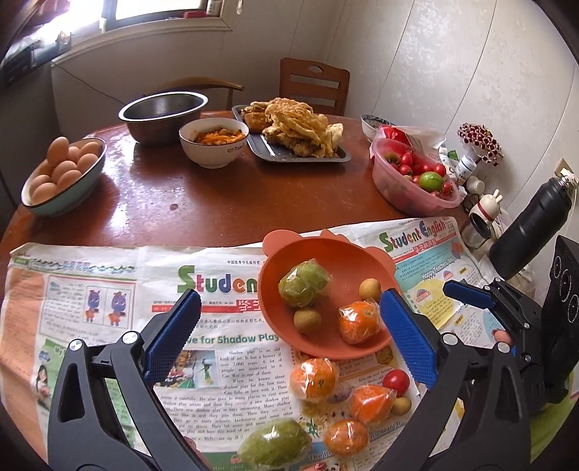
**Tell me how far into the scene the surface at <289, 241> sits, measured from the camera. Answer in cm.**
23.9 centimeters

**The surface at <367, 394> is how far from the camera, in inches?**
5.7 inches

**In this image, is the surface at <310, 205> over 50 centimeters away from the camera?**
no

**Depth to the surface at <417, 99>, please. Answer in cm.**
73.7 centimeters

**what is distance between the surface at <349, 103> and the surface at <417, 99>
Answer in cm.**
43.2 centimeters

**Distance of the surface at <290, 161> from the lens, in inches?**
14.3 inches

